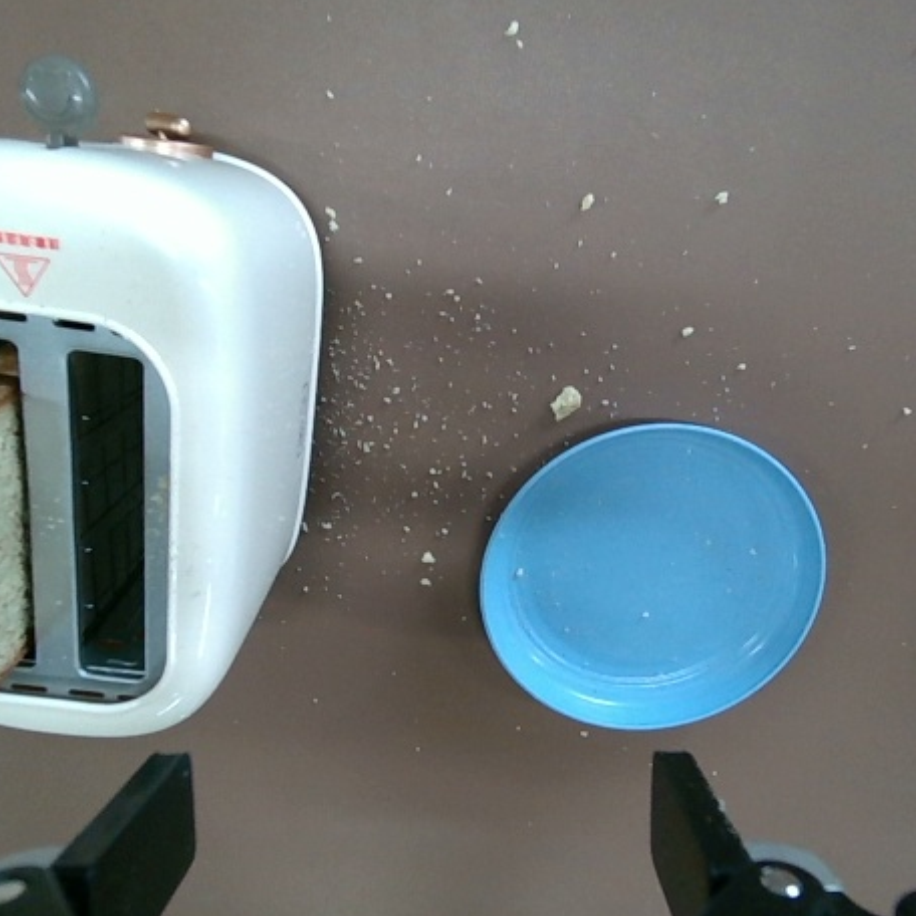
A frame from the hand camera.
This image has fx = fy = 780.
Operator: Where would you grab the plate near column 653, row 567, its left or right side, to pull it in toward the middle of the image?
Robot: Left.
Operator: If I flick the toaster sideways toward whichever left-or-right border of the image is farthest, does it go left or right?
Robot: Right.
